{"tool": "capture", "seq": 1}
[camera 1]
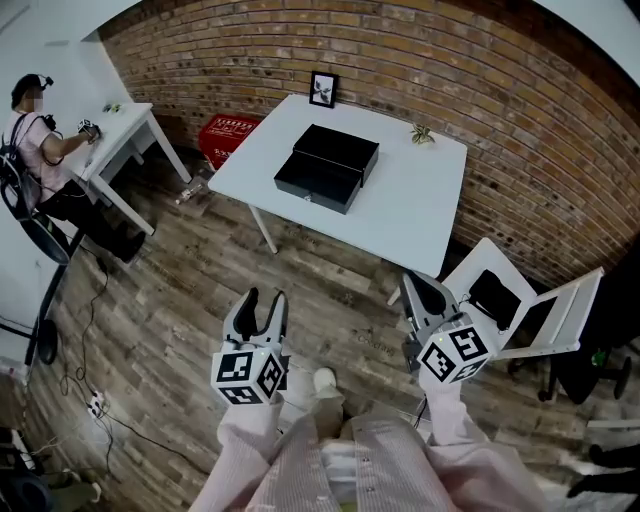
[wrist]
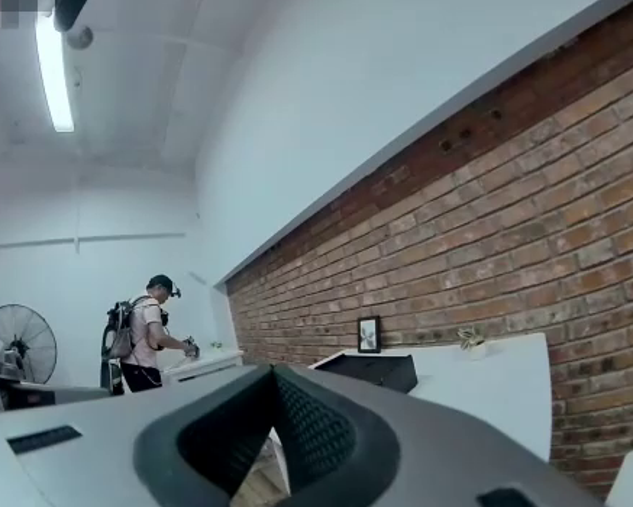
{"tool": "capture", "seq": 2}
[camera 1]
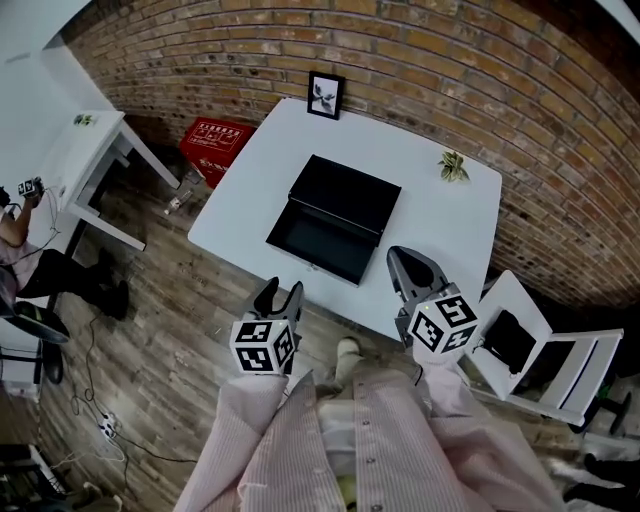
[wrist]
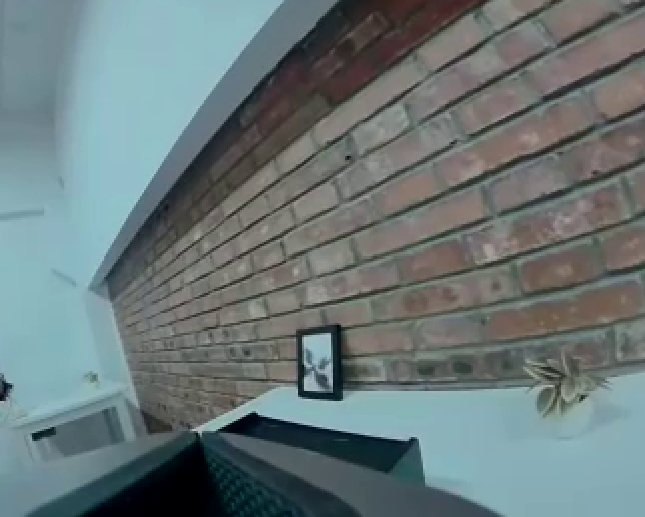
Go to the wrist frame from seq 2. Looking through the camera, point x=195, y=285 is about 0.98 m away.
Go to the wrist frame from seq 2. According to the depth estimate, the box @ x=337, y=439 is 0.29 m from the camera.
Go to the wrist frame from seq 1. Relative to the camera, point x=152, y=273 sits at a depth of 1.95 m.
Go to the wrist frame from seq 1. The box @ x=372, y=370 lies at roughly 0.50 m from the camera.
